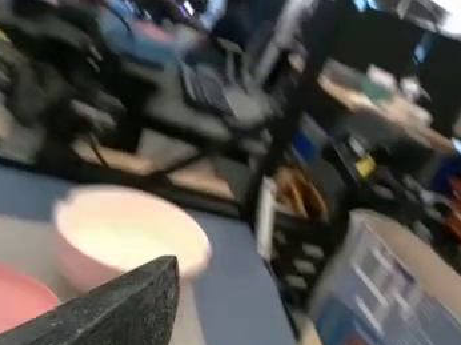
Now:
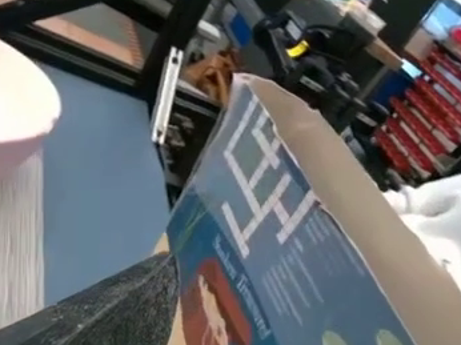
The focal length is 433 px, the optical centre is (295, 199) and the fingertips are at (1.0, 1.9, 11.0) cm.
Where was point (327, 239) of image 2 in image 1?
[435, 313]
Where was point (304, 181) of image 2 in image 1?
[412, 278]
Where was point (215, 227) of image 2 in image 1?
[354, 316]
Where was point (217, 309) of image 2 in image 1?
out of view
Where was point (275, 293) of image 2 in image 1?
out of view
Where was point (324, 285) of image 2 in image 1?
[439, 343]
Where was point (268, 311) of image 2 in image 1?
out of view
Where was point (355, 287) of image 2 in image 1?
[459, 341]
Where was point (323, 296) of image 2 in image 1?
out of view
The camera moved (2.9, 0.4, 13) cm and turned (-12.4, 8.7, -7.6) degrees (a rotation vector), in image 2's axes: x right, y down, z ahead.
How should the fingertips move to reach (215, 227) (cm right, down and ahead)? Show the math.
Match in image 1: (354, 316)
Lens distortion: small
Without the rotation = (354, 316) rotated by (12.4, -8.7, 7.6) degrees = (278, 221)
Shift in x = 278 - 215 = 63 px
Pixels from centre = 278 - 295 = -17 px
Depth = (focal length * move right - pixels from centre * move ahead) / shift = (433 * 2.9 - (-17) * 13) / 63 = (1255.7 - (-221)) / 63 = 1476.7 / 63 = 23.4 cm
Right of the camera = (x - centre x) * depth / focal length = (215 - 295) * 23.4 / 433 = -4.3 cm
Down from the camera = (y - centre y) * depth / focal length = (227 - 199) * 23.4 / 433 = 1.5 cm
From the fingertips = (right, down, depth) - fingertips = (-4.3, 1.5, 23.4) - (1.0, 1.9, 11.0) = (-5.3, -0.4, 12.4) cm
Between the fingers? no
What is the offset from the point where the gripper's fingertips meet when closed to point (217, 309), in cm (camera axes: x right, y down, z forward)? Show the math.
Match in image 1: out of view, so can't triangulate
Estimated depth: about 22.3 cm
Right of the camera = (x - centre x) * depth / focal length = (217 - 295) * 22.3 / 433 = -4.0 cm
Down from the camera = (y - centre y) * depth / focal length = (309 - 199) * 22.3 / 433 = 5.7 cm
From the fingertips = (right, down, depth) - fingertips = (-4.0, 5.7, 22.3) - (1.0, 1.9, 11.0) = (-5.0, 3.8, 11.3) cm
Between the fingers? no
